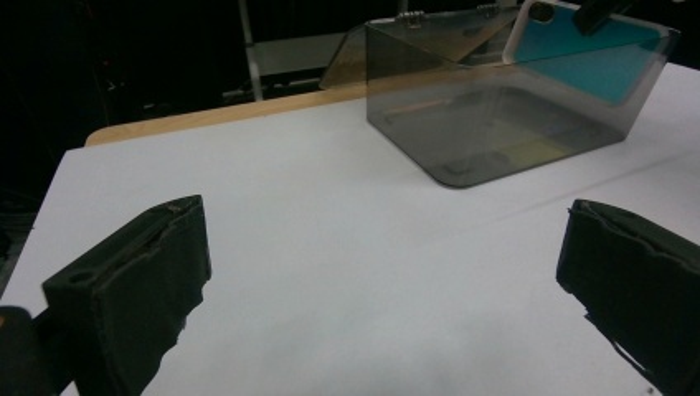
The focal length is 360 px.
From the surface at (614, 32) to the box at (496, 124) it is 20 cm.
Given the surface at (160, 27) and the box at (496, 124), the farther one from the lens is the surface at (160, 27).
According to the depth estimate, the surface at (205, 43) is 147 cm from the camera.
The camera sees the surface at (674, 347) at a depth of 7 cm.
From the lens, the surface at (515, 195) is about 29 cm away.
